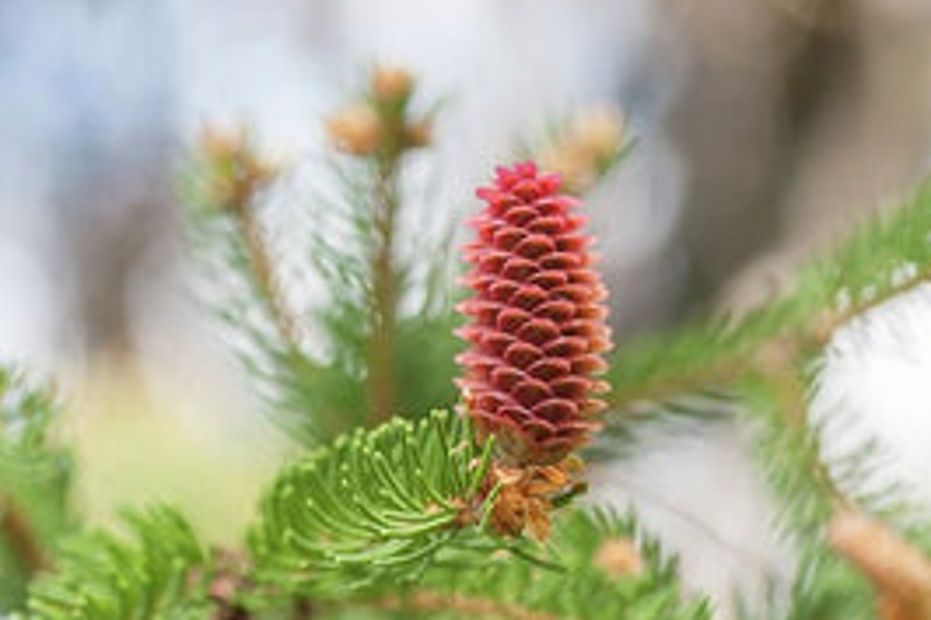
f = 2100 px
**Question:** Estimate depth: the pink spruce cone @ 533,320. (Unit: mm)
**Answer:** 273

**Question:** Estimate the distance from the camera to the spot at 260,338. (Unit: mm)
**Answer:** 394

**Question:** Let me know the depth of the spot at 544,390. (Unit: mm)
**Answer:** 276

